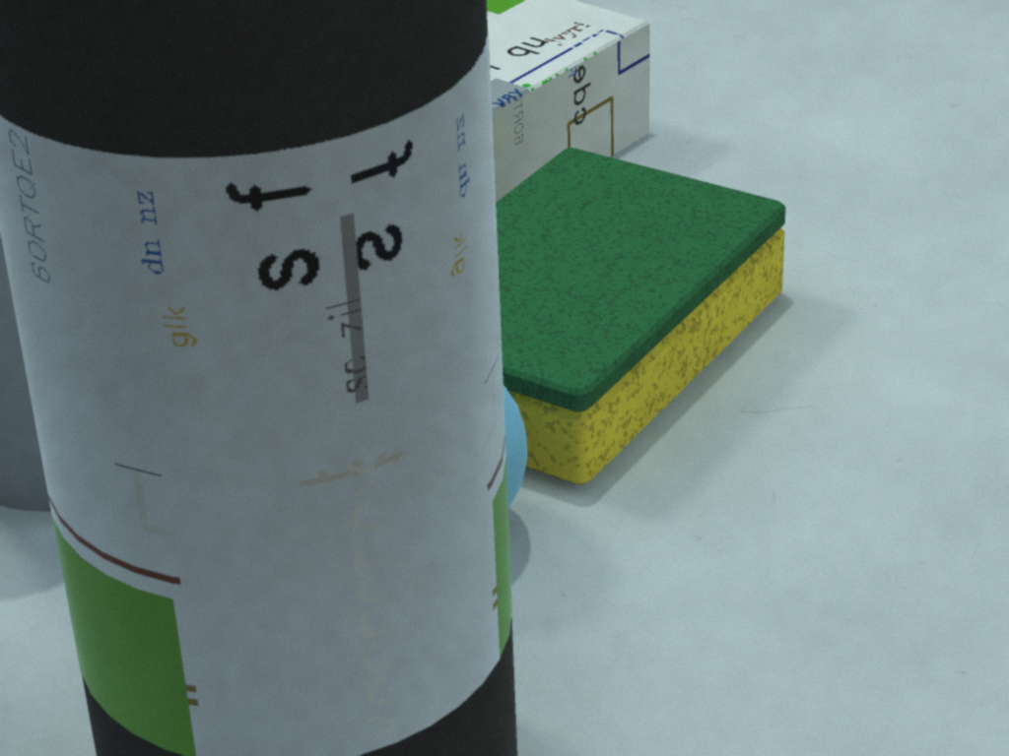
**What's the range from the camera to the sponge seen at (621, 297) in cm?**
Somewhere near 50 cm.

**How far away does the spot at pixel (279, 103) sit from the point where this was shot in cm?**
It's about 29 cm away.

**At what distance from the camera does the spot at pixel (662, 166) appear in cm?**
61 cm from the camera.

